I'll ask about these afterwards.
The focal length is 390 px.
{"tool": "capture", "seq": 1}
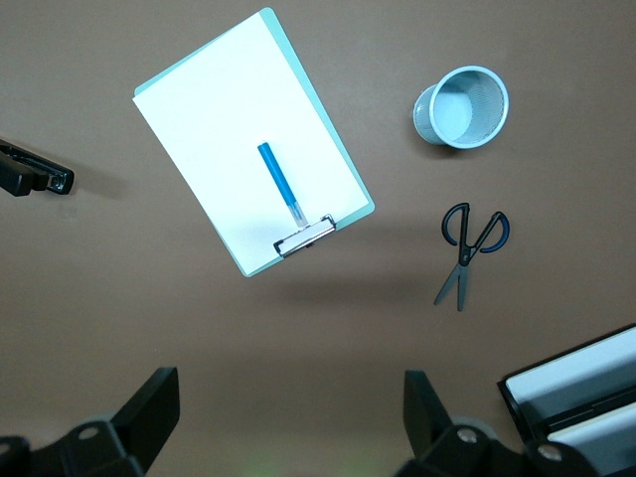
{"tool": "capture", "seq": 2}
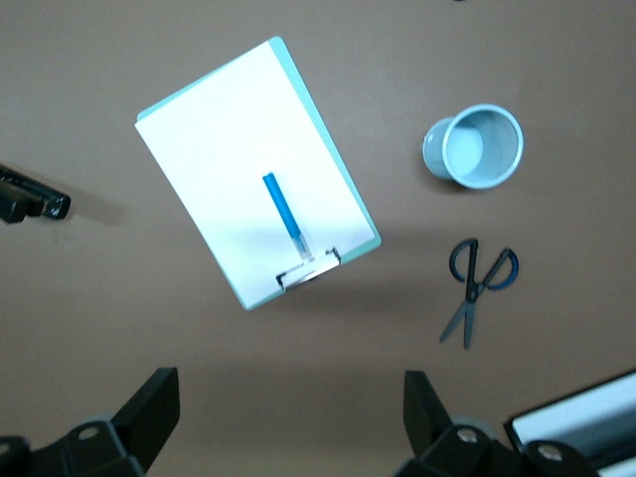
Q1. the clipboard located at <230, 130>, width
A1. Approx. 22.3 cm.

